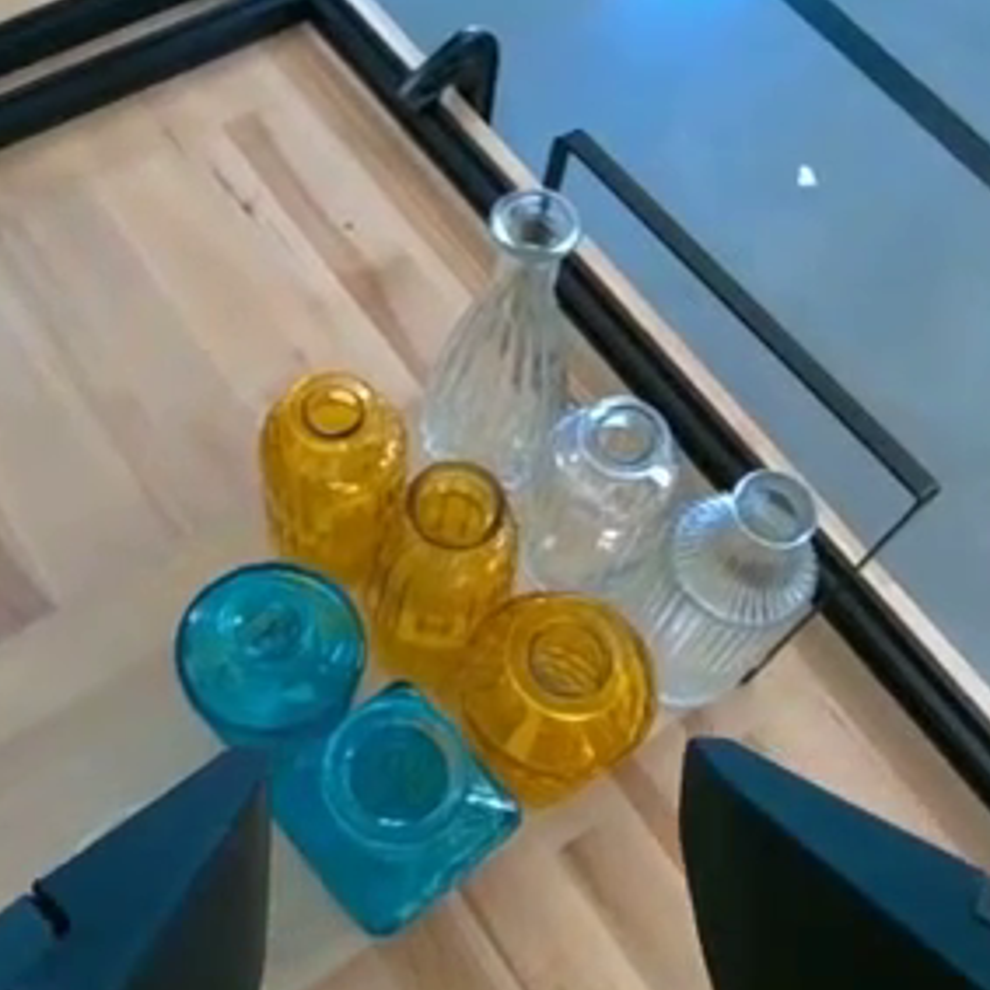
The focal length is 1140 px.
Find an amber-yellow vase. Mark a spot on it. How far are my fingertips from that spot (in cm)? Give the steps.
Where the fingertips would meet: at (481, 792), depth ≈ 10.9 cm
Amber-yellow vase: at (554, 704), depth ≈ 39.2 cm
Ahead = object depth − fingertip depth = 39.2 − 10.9 = 28.3 cm
Right of the fingertips ≈ 5.3 cm
Down from the fingertips ≈ 1.8 cm
Straight-line distance = √(ahead² + right² + down²) = √(28.3² + 5.3² + 1.8²) = 28.8 cm
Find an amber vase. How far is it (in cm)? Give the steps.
Location: (446, 543)
Opposite edges: (383, 543), (502, 602)
Size in the image = √((502 − 383)² + (602 − 543)²) = 133 px
Real size ≈ 5.0 cm
Distance from the camera = focal length × real size / size in the image = 1140 × 5.0 / 133 = 42.9 cm
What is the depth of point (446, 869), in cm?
36.4
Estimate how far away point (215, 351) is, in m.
0.622
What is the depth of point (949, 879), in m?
0.075
